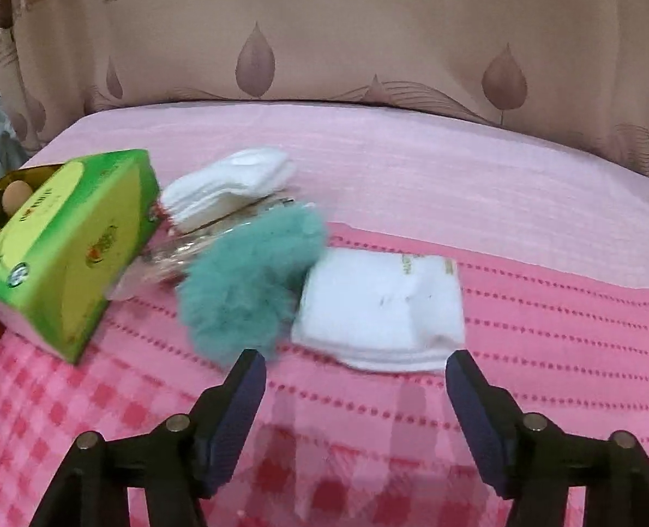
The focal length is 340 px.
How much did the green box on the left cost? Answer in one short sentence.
I can't tell what the green box cost from a photo.
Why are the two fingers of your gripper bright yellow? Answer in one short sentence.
The gripper fingers aren't yellow; they're black.
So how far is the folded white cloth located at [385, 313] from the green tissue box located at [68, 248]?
171 mm
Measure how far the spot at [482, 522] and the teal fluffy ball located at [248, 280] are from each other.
145 mm
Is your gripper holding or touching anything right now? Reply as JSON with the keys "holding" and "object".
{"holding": false, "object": null}
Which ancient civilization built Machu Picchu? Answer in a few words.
The Inca civilization
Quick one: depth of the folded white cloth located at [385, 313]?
153 mm
